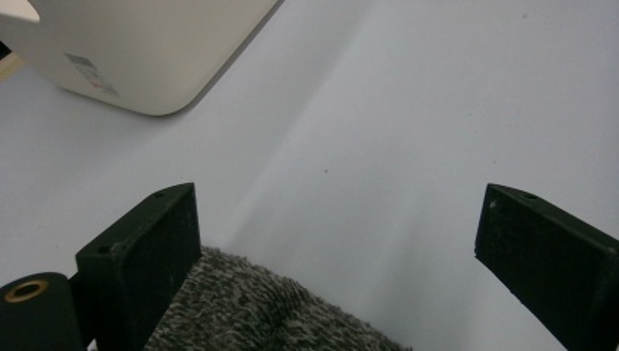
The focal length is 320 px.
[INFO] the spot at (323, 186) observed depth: 205 millimetres
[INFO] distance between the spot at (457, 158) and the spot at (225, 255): 154 millimetres
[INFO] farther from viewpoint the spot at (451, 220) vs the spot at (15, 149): the spot at (15, 149)
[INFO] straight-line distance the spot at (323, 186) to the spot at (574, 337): 148 millimetres
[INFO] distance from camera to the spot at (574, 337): 68 millimetres
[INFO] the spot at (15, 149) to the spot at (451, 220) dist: 337 millimetres
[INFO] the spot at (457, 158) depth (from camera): 203 millimetres
